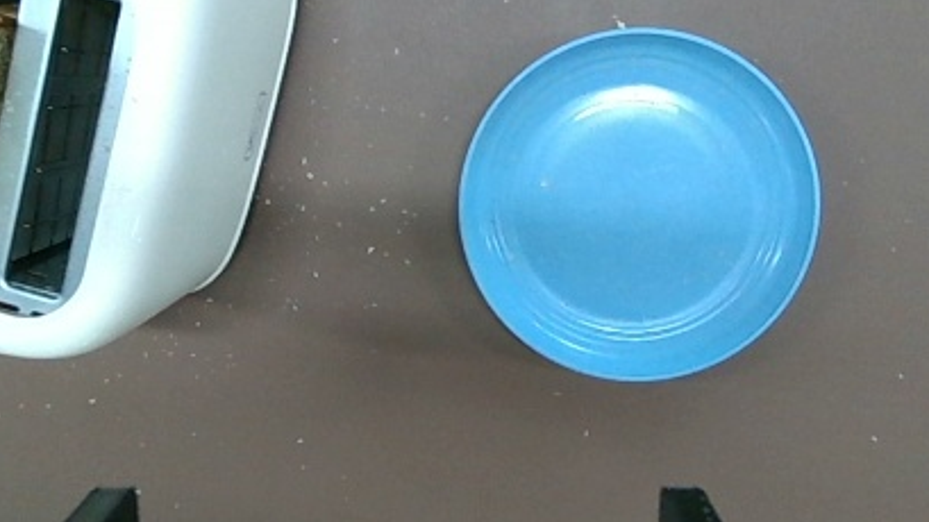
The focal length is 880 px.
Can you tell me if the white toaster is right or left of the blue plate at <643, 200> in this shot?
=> Left
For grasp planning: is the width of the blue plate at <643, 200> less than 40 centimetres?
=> Yes
